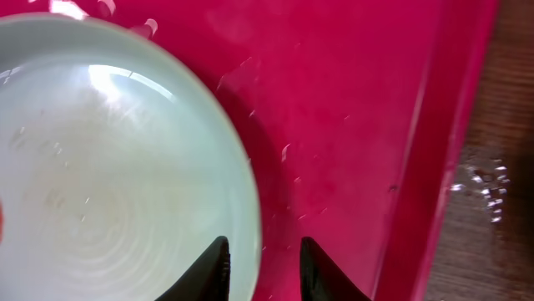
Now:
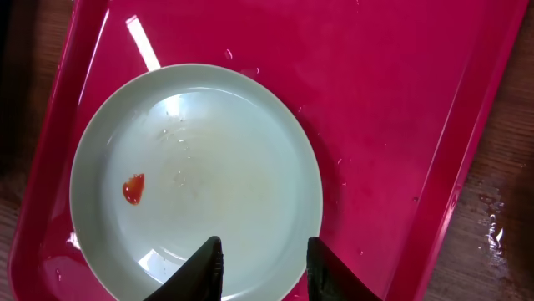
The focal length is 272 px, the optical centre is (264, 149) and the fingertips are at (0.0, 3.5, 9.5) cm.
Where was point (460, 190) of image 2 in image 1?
[453, 170]
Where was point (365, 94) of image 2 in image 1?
[311, 48]
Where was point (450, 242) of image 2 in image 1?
[442, 239]
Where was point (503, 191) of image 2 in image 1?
[504, 164]
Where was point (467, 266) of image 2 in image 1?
[465, 267]
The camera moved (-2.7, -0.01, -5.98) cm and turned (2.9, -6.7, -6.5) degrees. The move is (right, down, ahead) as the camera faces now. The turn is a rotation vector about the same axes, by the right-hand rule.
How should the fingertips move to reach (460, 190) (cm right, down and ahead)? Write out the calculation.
In image 1: (453, 170)
Lens distortion: small
Without the rotation = (453, 170) rotated by (-2.9, 6.7, 6.5) degrees = (501, 212)
Parallax in x = 501 - 460 = 41 px
Pixels from centre = 501 - 264 = 237 px
Depth = (focal length · move right - pixels from centre · move ahead) / parallax = (272 · (-2.7) - 237 · (-5.98)) / 41 = (-734.4 - (-1417.26)) / 41 = 682.86 / 41 = 16.7 cm
Right of the camera ≈ 12.2 cm
Down from the camera ≈ 2.5 cm
From the fingertips = (right, down, depth) - fingertips = (12.2, 2.5, 16.7) - (0.0, 3.5, 9.5) = (12.2, -1.0, 7.2) cm
Between the fingers? no
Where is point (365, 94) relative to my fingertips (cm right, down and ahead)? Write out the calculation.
In image 1: (311, 48)
Lens distortion: small
Without the rotation = (311, 48) rotated by (-2.9, 6.7, 6.5) degrees = (354, 68)
Parallax in y = 68 - 94 = -26 px
Pixels from centre = 68 - 149 = -81 px
Depth = (focal length · move down - pixels from centre · move ahead) / parallax = (272 · (-0.01) - (-81) · (-5.98)) / (-26) = (-2.72 - 484.38) / (-26) = -487.1 / (-26) = 18.7 cm
Right of the camera = (x - centre x) · depth / focal length = (365 - 264) · 18.7 / 272 = 6.9 cm
Down from the camera = (y - centre y) · depth / focal length = (94 - 149) · 18.7 / 272 = -3.8 cm
From the fingertips = (right, down, depth) - fingertips = (6.9, -3.8, 18.7) - (0.0, 3.5, 9.5) = (6.9, -7.3, 9.2) cm
Between the fingers? no
